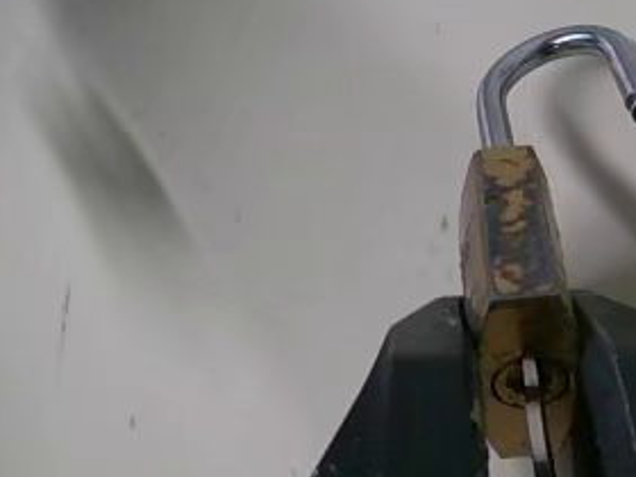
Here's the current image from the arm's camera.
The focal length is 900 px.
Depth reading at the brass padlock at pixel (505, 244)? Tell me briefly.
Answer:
I'd say 8.9 cm.
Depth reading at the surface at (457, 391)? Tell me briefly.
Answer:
I'd say 7.5 cm.
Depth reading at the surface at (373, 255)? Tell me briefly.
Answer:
I'd say 13.4 cm.
